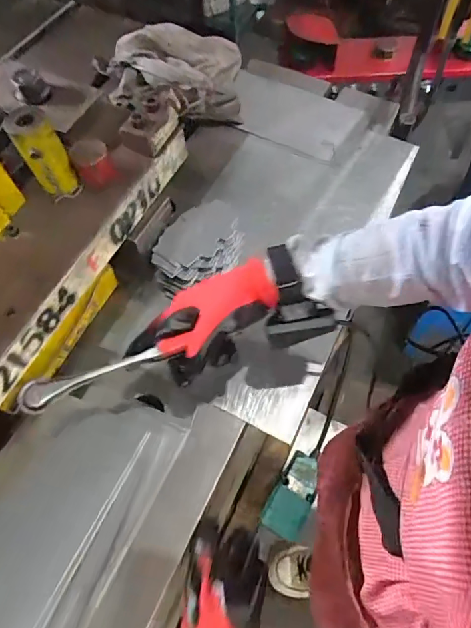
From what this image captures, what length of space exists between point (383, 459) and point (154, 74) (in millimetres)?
667

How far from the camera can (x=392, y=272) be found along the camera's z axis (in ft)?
1.347

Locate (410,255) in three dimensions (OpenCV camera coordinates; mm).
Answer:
(157, -53, 396)

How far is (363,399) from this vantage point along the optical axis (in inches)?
54.01

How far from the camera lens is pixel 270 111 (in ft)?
2.404

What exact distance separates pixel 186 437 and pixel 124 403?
0.081 meters

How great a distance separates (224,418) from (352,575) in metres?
0.197

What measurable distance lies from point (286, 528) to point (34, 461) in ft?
2.742

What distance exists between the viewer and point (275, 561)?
3.883 ft

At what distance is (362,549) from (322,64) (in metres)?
1.151

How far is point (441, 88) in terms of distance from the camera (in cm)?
120.7

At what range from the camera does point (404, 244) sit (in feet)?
1.314

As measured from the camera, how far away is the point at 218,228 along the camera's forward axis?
632mm

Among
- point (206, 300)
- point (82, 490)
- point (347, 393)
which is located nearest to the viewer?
point (206, 300)

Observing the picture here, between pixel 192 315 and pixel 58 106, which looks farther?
pixel 58 106

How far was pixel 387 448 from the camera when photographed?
45.1 cm

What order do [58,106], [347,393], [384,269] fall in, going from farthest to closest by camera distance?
1. [347,393]
2. [58,106]
3. [384,269]

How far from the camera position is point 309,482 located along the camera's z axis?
1.201m

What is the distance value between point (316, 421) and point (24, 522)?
995 millimetres

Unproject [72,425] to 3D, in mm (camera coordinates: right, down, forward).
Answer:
(-167, 112, 513)

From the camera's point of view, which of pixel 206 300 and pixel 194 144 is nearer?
pixel 206 300

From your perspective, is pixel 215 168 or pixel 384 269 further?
pixel 215 168

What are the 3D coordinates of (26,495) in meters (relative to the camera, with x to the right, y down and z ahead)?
(-0.200, 0.172, 0.489)
